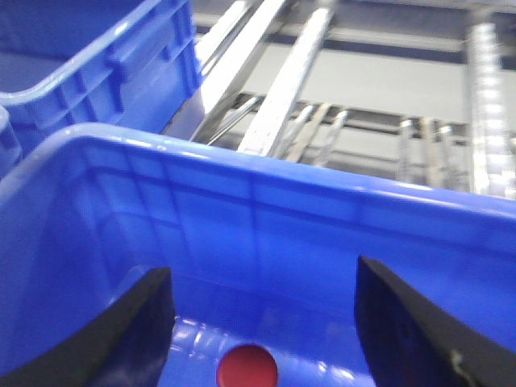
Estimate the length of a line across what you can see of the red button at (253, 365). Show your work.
Real size: about 3.4 cm
Edges: (219, 365), (276, 365)
Size in pixels = 276 - 219 = 57 px
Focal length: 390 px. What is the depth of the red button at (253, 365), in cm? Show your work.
Depth = focal length * real size / size in pixels = 390 * 3.4 / 57 = 23.3 cm
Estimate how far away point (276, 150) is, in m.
0.499
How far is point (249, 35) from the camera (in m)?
0.659
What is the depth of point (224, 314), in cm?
33.6
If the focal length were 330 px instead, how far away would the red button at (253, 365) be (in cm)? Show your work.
Depth = focal length * real size / size in pixels = 330 * 3.4 / 57 = 19.7 cm
